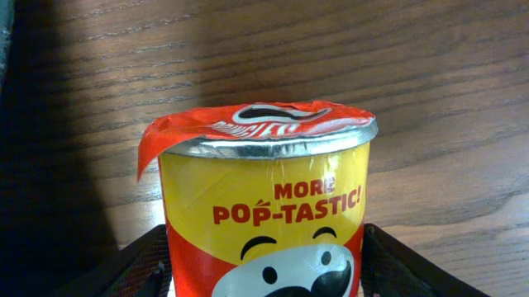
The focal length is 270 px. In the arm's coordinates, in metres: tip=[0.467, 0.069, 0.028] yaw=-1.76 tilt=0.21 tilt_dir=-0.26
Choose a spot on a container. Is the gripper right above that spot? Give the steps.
Container: pixel (263, 161)
Spot straight below the gripper: (261, 202)
Gap right in the image ≈ 0.000 m
Gap up in the image ≈ 0.038 m
Image right, in the arm's axes = (cos(yaw), sin(yaw)) = (cos(-1.76), sin(-1.76)) = (-0.188, -0.982)
Image up, in the arm's axes = (-sin(yaw), cos(yaw)) = (0.982, -0.188)
Move = gap right * image right + gap up * image up = 0.000 * (-0.188, -0.982) + 0.038 * (0.982, -0.188) = (0.037, -0.007) m
New position = tip + move = (0.467, 0.069) + (0.037, -0.007) = (0.504, 0.062) m
Distance to move = sqrt(0.037^2 + (-0.007)^2) = 0.038 m
Lined up (within 0.02 m)? 0.038 >= 0.02, so no
